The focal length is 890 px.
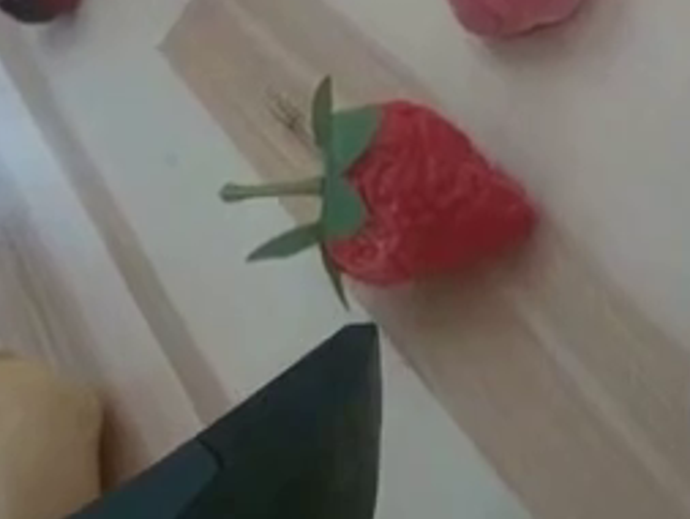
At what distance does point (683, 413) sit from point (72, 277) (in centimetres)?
16.2

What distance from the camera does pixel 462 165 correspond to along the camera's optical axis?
0.144 metres

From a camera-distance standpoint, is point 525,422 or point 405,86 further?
point 405,86

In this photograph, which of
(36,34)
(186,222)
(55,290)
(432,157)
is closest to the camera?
(432,157)

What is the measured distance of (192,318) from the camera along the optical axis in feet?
0.667

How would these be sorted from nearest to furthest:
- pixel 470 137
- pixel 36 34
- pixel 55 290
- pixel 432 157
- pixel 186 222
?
pixel 432 157 → pixel 470 137 → pixel 186 222 → pixel 55 290 → pixel 36 34

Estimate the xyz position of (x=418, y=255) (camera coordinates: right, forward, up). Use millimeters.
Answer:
(12, 143, 1)

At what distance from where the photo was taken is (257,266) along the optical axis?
0.194 metres

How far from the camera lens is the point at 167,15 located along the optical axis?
0.239 metres

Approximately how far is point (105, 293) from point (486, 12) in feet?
0.399

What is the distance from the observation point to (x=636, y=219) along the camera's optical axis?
0.140 m

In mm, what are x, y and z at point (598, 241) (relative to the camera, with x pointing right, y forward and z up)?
(42, 143, 3)

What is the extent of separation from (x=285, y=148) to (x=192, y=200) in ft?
0.096

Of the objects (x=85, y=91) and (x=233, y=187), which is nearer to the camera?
(x=233, y=187)

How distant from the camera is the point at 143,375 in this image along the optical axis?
0.210 metres

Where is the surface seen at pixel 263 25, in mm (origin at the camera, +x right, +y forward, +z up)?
(-19, 212, 56)

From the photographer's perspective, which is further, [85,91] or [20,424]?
[85,91]

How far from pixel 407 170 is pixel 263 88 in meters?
0.077

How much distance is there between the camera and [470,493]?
0.487 feet

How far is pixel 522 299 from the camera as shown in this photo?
15.0 centimetres

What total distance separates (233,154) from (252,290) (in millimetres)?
35

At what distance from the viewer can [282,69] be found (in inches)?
8.03

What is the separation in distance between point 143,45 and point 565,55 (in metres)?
0.129
